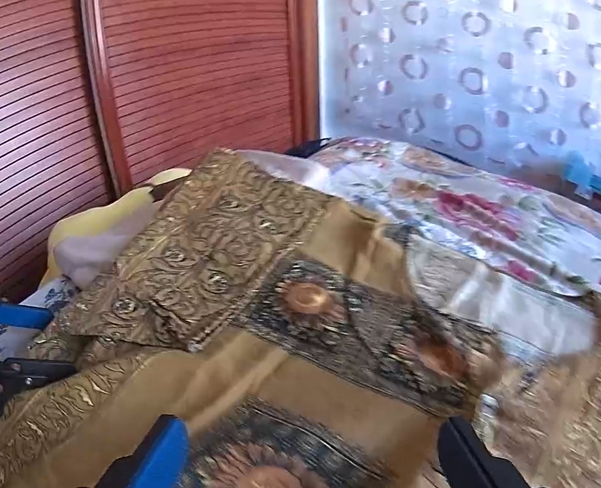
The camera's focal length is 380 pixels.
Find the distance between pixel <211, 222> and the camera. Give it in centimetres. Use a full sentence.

In camera coordinates, pixel <211, 222> has a depth of 36.6 cm.

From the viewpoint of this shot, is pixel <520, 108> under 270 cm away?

Yes

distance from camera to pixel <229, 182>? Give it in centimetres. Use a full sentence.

Relative to the camera, pixel <229, 182> sits at a depth of 40.4 cm.

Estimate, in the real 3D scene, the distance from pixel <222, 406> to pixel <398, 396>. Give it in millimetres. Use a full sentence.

The actual distance between pixel <222, 406> and pixel <398, 396> is close to 117 mm.

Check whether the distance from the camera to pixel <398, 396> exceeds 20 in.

No

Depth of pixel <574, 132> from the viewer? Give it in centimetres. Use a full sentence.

Pixel <574, 132> lies at roughly 142.1 cm from the camera.

